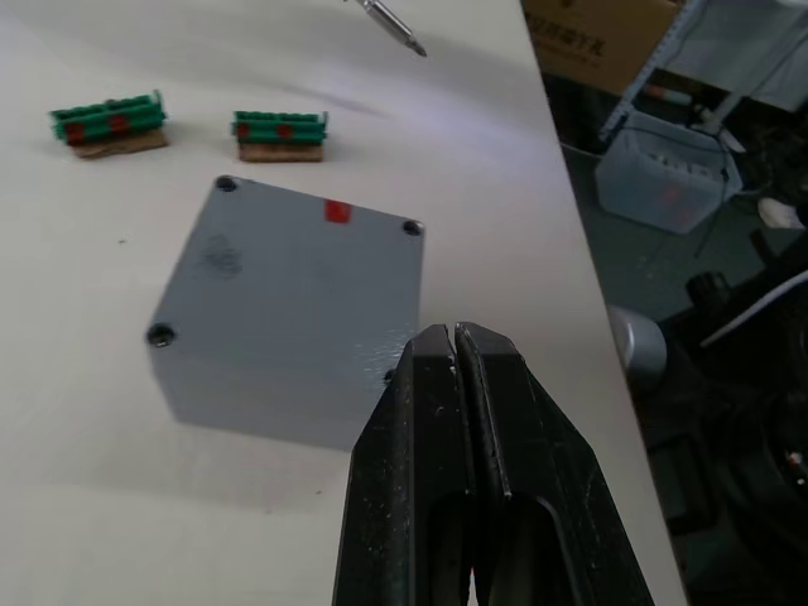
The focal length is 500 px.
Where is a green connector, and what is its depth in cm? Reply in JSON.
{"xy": [139, 114], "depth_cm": 24.0}
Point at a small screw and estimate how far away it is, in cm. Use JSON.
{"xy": [160, 335], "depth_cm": 13.9}
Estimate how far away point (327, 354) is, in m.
0.149
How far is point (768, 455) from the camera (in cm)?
23.8
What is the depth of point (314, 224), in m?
0.175
